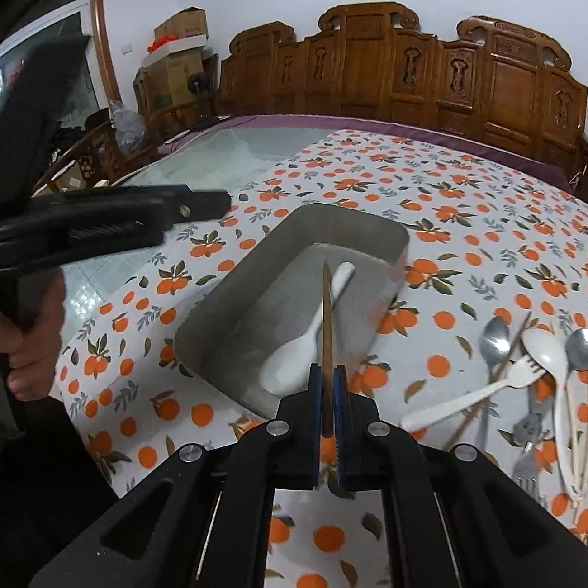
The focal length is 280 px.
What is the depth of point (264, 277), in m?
0.268
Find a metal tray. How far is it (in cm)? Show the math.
Location: (267, 301)
Edge pixels: (250, 252), (360, 362)
Span in pixels = √((360 - 250)² + (362 - 252)²) = 156 px
Actual span ≈ 13.6 cm
Depth = focal length · actual span / span in pixels = 280 · 13.6 / 156 = 24.4 cm
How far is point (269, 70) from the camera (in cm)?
118.2
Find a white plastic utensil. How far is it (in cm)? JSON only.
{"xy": [284, 370], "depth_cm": 21.6}
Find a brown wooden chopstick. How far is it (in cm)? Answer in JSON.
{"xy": [495, 374], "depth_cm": 20.3}
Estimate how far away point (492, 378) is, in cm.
20.2
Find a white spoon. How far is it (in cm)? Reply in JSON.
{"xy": [543, 348], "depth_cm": 18.9}
